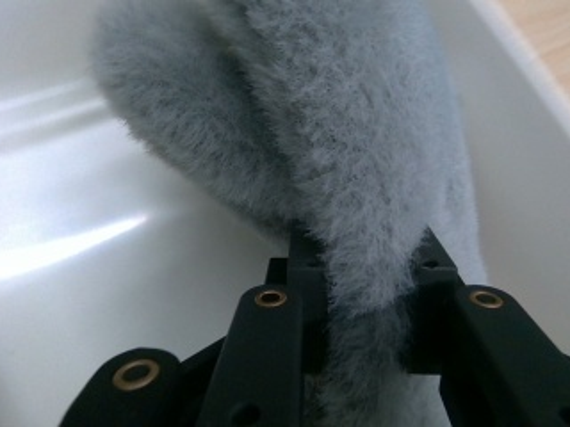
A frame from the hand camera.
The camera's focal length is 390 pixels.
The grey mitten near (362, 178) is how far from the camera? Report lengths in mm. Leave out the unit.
84
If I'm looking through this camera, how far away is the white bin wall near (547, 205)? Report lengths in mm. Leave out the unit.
229
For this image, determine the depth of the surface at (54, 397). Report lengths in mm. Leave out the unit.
149
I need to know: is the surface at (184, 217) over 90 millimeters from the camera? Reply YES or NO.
YES
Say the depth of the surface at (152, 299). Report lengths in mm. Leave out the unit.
165
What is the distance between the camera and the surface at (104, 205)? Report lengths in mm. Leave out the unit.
171
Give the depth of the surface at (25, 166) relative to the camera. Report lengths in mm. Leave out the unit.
169
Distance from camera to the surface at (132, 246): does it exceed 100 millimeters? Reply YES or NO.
YES
